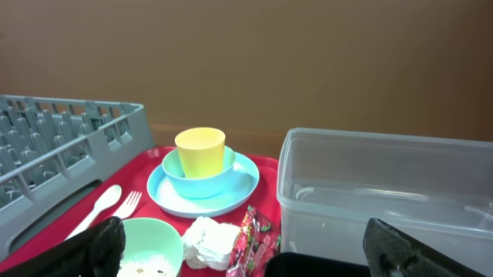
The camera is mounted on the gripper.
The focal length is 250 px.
Quick check: width of the yellow cup @ [201, 150]?
68 mm
Using depth, how far is the mint bowl @ [193, 185] from the pale-blue plate @ [239, 195]?
75 mm
